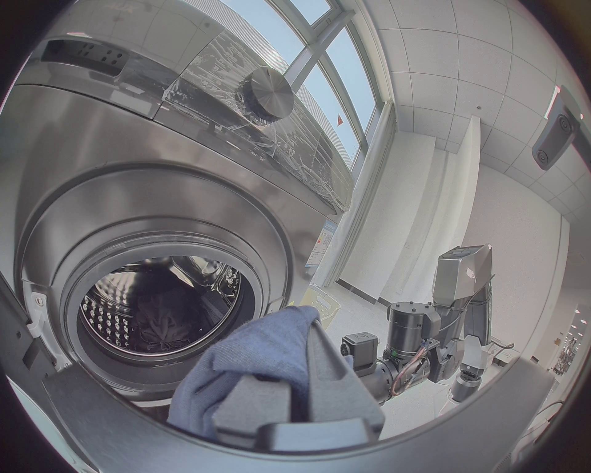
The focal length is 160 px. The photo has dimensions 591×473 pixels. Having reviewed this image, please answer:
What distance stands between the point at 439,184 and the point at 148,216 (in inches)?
119.85

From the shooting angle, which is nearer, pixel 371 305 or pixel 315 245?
pixel 315 245

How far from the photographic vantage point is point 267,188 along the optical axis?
0.618ft

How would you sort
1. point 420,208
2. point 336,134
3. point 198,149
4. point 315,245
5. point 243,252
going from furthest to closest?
point 420,208 > point 336,134 > point 315,245 > point 243,252 > point 198,149

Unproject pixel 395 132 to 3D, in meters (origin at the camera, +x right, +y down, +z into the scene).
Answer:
(1.757, -1.818, 2.209)

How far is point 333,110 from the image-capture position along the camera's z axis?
1.292 meters

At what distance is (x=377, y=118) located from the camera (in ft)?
6.082

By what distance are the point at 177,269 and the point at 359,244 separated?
2.392m

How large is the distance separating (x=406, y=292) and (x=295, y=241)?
103.07 inches

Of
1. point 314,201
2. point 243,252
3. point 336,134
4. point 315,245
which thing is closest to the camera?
point 243,252

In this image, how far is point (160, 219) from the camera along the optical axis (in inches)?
4.85

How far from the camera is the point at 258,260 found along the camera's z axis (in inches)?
9.47

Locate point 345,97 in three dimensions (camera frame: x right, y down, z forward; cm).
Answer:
(51.0, -140.7, 126.0)

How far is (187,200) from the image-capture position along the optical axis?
13.6 cm

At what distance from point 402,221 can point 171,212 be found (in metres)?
2.610

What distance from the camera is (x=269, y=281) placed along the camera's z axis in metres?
0.282

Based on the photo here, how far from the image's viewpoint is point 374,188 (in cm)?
220.9

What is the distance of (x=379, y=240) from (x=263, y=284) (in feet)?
7.777

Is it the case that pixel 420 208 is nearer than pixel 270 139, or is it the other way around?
pixel 270 139

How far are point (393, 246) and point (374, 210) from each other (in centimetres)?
62.0

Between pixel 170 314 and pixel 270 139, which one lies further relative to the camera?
pixel 170 314

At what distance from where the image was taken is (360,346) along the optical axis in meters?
0.143

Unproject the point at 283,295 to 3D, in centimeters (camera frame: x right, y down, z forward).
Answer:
(-2.5, 12.5, 32.8)
